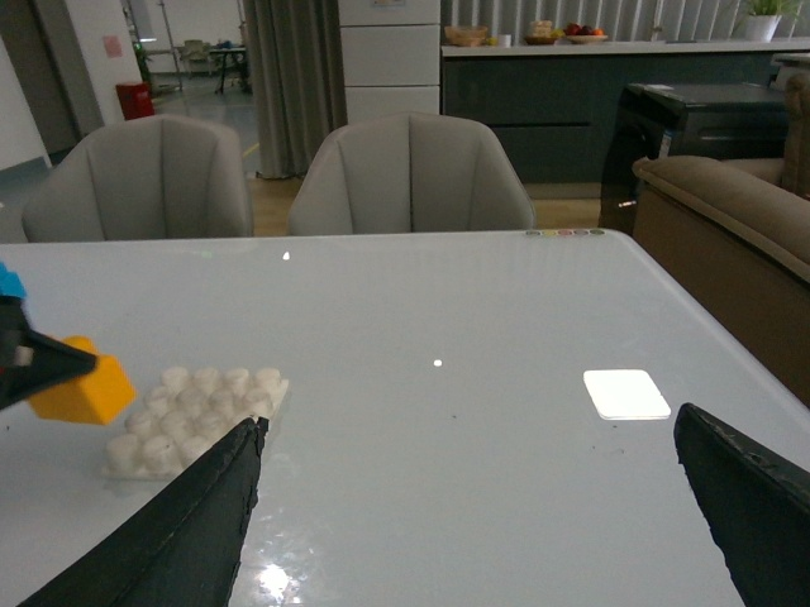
Give the pixel coordinates of a yellow block.
column 82, row 393

